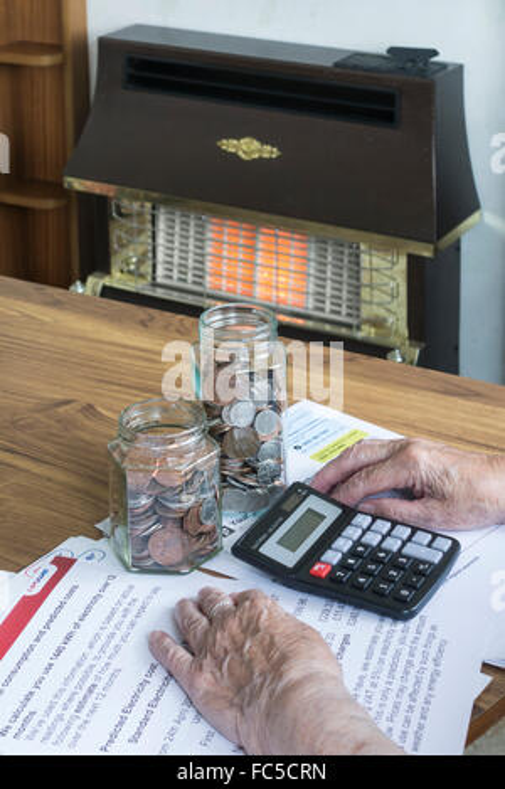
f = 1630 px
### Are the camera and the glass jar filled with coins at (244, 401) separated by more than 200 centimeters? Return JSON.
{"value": false}

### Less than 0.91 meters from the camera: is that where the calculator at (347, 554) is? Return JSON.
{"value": false}

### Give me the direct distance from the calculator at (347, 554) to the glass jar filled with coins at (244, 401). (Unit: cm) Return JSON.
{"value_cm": 14.1}

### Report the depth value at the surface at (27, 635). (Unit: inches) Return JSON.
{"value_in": 44.0}

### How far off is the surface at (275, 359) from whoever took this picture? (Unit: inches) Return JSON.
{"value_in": 47.8}

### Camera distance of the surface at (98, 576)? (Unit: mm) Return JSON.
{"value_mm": 1166}

